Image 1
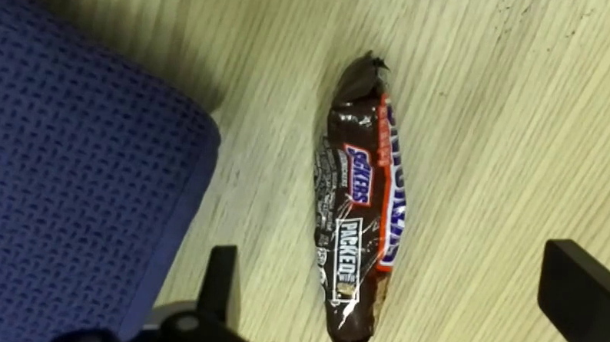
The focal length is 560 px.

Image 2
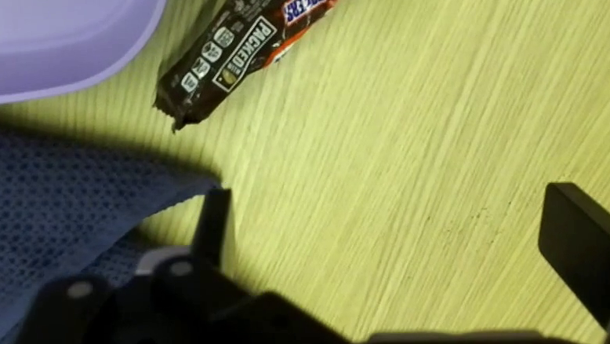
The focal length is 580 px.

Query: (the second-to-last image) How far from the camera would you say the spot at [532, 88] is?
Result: 223 mm
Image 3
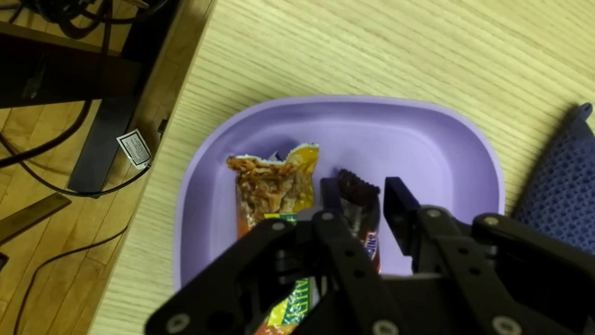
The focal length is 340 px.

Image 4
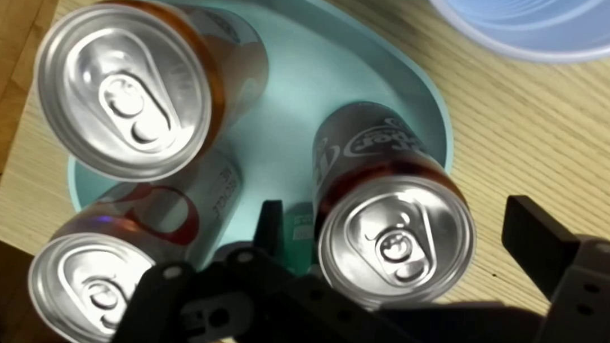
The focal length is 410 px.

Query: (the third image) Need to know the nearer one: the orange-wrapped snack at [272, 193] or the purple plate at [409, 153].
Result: The orange-wrapped snack
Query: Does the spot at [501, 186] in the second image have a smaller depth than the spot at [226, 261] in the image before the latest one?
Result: No
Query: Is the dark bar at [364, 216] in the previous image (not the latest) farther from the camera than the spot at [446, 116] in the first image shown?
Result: No
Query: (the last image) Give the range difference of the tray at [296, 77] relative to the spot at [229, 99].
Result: 85 mm
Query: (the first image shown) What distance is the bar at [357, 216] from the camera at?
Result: 215 mm
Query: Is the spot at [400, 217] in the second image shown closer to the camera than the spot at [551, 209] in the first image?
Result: No
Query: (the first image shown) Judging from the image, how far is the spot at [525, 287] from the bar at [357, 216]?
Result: 98 mm
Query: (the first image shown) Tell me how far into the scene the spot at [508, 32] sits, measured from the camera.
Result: 215 mm
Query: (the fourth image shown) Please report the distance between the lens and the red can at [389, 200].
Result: 138 mm
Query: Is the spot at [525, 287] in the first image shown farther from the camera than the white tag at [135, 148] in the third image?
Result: No
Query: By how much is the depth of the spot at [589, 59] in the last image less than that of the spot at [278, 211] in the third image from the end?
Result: 210 mm
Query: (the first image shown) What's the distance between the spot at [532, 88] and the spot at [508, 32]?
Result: 25 mm
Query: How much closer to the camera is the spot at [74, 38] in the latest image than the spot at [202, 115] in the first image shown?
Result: 71 mm
